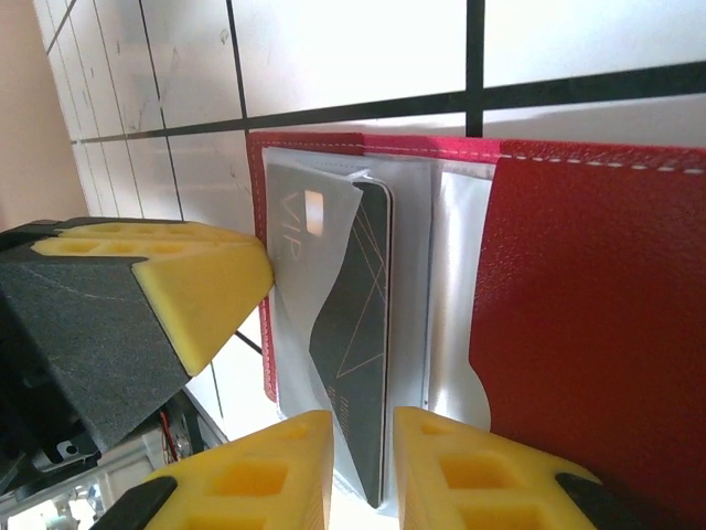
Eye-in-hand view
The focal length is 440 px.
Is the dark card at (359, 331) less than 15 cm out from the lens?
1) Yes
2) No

1

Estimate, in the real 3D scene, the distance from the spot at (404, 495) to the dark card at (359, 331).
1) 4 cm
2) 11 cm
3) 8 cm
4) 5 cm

1

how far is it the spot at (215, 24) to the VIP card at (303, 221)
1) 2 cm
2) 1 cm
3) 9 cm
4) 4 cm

3

